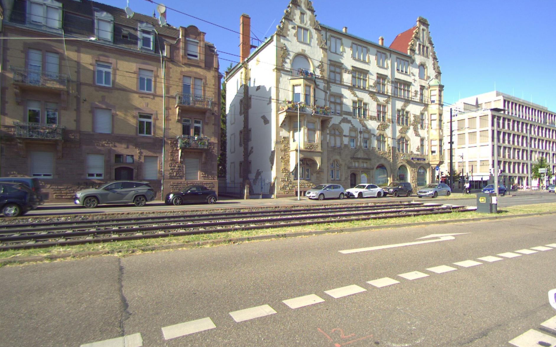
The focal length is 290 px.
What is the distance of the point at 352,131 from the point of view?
35429 millimetres

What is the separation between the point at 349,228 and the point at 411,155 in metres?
36.2

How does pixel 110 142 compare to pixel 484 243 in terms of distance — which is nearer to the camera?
pixel 484 243

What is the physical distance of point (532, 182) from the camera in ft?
235

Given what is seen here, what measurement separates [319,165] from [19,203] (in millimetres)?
25237

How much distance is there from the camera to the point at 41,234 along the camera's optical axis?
8004 millimetres

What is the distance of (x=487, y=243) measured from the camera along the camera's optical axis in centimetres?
657

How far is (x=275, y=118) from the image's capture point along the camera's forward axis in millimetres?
29492

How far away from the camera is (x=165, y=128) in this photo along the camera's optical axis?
24260 millimetres

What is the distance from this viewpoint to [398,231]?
26.0 feet

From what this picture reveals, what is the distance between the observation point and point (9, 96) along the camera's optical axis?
19.5 m

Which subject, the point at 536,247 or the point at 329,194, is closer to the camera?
the point at 536,247

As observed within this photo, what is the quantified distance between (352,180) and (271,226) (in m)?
29.1

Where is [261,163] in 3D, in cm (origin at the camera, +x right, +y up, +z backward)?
(-174, 109, -3168)

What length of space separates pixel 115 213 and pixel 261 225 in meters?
6.85

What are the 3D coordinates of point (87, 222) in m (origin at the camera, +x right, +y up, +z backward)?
(-7.26, -1.79, -11.18)

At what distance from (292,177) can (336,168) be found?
22.0 ft

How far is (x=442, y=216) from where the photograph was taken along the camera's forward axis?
33.9 feet

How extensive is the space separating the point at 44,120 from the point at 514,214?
92.2ft

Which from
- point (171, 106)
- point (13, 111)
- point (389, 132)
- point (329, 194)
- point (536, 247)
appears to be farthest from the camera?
point (389, 132)

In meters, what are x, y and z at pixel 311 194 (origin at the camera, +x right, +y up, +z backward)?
(3.08, -1.83, -26.57)

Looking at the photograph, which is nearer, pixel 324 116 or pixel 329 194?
pixel 329 194

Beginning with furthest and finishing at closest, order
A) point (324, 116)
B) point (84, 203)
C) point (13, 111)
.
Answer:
point (324, 116) → point (13, 111) → point (84, 203)
